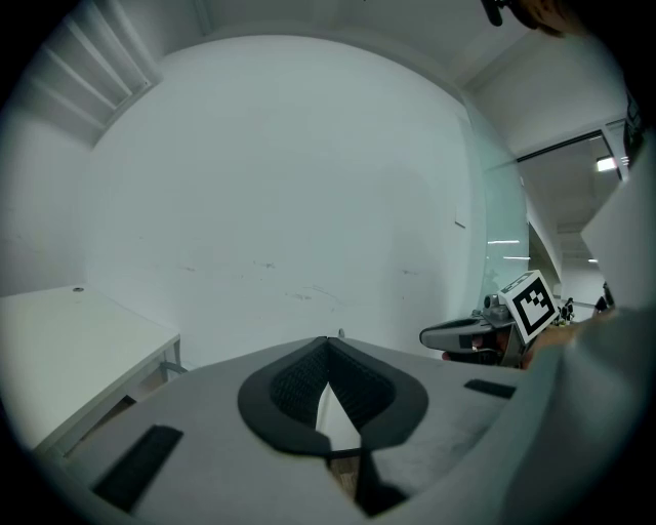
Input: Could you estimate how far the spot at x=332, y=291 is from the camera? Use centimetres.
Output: 50.5
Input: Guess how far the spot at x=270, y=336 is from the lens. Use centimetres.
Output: 47.2
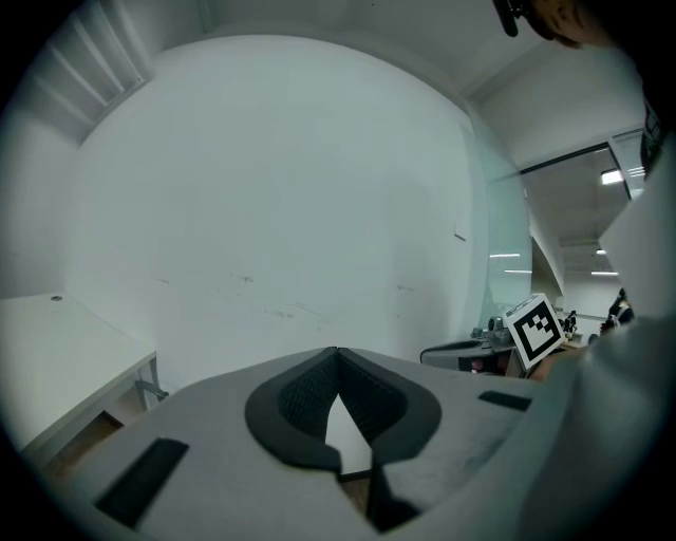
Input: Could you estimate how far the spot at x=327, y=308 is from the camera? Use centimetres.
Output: 47.0
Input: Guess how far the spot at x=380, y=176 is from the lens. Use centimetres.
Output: 51.3
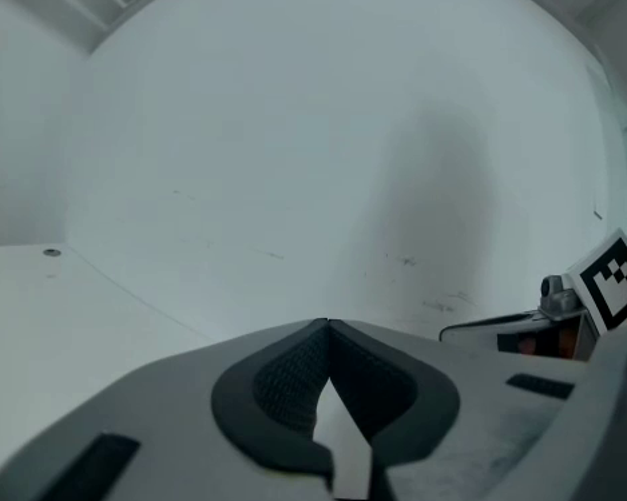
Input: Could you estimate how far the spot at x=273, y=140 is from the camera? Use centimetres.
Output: 39.6
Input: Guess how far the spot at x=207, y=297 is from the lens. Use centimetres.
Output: 45.6
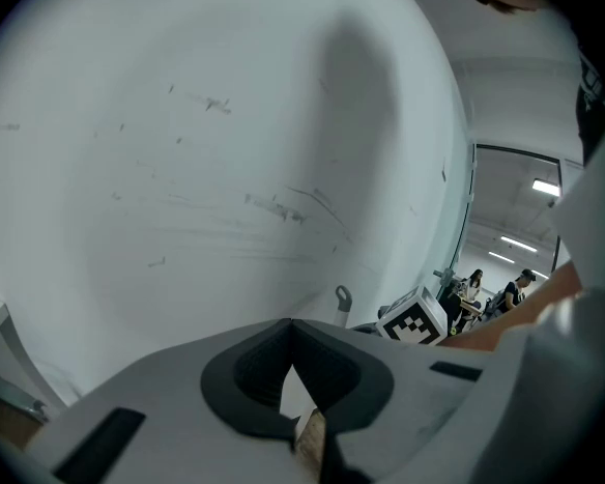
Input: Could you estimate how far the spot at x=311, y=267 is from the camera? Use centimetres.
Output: 24.6
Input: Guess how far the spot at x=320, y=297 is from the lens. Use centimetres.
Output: 28.4
